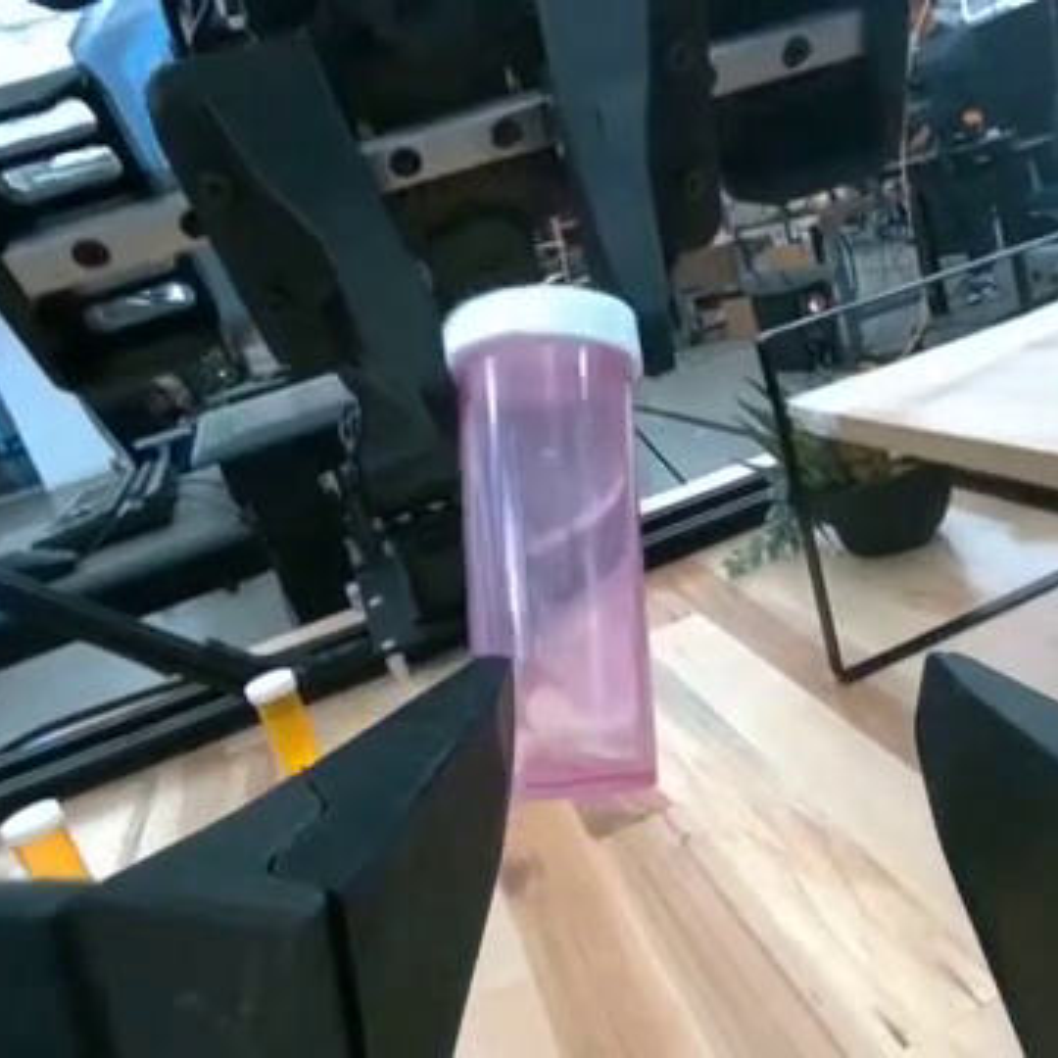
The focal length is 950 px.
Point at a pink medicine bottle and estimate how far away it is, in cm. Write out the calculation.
Position in the image: (556, 545)
Opposite edges: (539, 283), (559, 797)
Apparent size = sqrt((559 - 539)^2 + (797 - 283)^2) = 514 px
Real size ≈ 6.3 cm
Distance from the camera = focal length * real size / apparent size = 950 * 6.3 / 514 = 11.6 cm
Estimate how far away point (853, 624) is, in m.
0.54
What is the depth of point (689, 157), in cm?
18.3
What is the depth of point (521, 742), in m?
0.11
